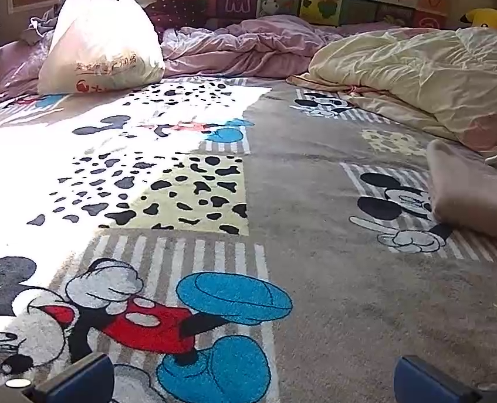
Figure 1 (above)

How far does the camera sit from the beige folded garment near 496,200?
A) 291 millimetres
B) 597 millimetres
B
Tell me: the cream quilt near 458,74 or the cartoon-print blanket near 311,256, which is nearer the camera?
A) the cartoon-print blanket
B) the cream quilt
A
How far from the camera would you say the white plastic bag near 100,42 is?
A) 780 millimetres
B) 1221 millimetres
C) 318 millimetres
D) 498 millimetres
B
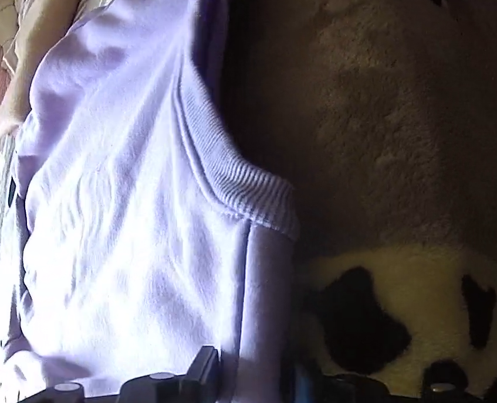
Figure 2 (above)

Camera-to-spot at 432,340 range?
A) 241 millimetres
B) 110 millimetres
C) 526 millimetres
B
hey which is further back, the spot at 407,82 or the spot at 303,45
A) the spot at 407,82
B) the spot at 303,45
B
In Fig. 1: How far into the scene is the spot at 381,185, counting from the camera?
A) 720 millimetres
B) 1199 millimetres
A
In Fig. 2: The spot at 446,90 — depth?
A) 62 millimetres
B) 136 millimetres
B
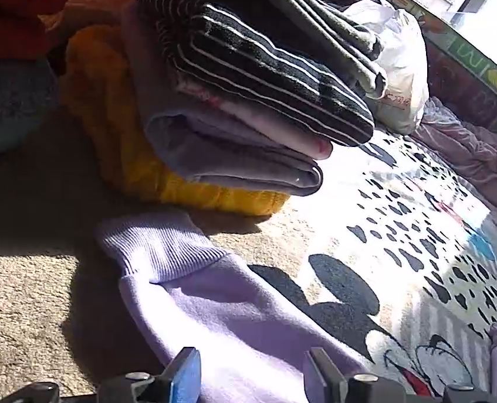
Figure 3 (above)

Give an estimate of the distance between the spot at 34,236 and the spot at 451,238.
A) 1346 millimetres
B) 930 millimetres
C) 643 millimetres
C
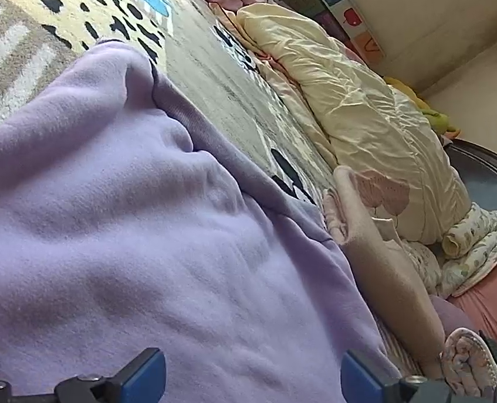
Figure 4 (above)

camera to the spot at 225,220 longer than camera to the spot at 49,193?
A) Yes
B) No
A
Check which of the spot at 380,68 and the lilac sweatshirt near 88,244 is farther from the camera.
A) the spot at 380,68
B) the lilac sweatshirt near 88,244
A
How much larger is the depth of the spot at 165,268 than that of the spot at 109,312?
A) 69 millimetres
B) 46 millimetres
B
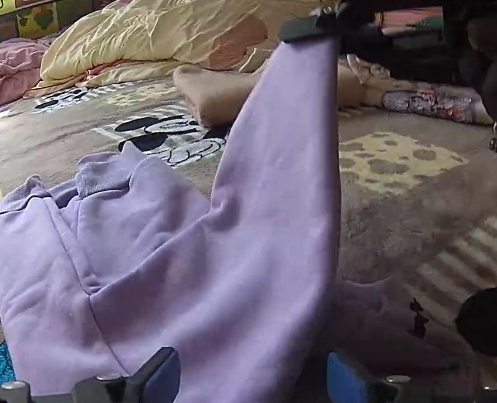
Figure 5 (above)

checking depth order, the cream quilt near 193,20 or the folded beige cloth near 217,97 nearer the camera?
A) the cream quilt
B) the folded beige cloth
B
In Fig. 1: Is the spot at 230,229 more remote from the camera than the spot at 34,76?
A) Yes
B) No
B
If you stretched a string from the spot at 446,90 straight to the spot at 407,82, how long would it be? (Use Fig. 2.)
15 millimetres
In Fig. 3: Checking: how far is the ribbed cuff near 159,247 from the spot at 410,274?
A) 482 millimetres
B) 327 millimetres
B
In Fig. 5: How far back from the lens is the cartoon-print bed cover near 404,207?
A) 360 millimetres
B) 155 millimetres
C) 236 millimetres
A
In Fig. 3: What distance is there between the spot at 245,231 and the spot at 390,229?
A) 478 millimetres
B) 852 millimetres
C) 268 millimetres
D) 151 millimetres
C
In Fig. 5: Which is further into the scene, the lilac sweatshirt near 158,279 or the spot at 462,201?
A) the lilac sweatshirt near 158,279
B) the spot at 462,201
B
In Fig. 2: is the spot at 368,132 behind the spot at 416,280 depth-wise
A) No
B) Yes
B
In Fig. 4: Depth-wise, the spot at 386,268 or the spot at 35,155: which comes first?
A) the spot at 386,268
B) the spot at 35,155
B
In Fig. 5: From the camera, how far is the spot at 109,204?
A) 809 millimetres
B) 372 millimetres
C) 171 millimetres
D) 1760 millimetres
B
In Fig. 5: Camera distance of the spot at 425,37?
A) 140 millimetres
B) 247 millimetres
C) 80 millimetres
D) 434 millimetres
B
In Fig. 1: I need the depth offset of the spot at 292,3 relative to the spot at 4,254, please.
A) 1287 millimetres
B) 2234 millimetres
A
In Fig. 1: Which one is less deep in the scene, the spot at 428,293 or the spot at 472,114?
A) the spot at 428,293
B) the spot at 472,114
A
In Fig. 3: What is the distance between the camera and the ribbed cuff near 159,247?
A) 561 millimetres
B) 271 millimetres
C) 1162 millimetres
B
